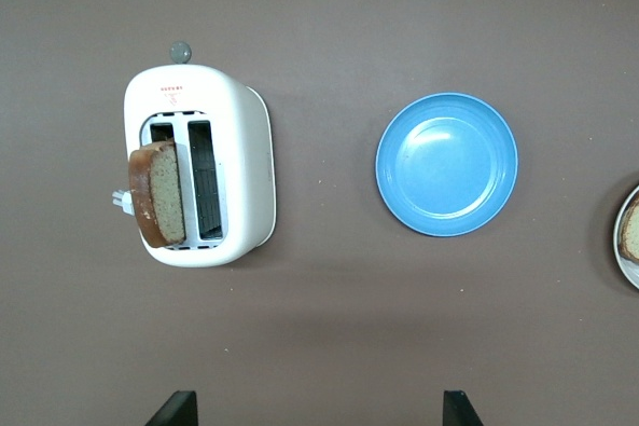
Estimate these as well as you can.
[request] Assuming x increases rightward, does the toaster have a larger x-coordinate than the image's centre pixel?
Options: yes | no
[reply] no
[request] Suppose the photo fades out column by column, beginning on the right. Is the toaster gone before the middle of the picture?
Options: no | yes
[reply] no
